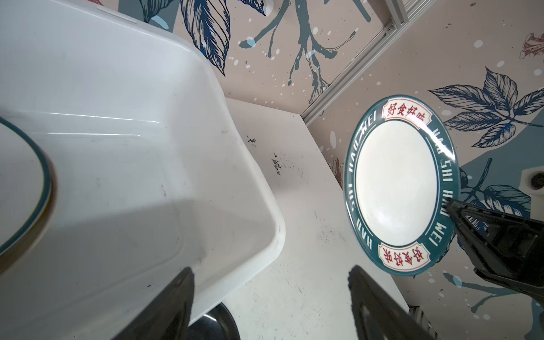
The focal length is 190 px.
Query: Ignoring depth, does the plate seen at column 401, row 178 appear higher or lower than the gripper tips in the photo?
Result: higher
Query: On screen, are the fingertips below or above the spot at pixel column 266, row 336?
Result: above
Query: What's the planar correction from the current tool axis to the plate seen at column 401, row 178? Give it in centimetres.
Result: right 16.2, down 3.0
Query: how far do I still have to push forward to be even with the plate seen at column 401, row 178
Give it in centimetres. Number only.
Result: 13.9
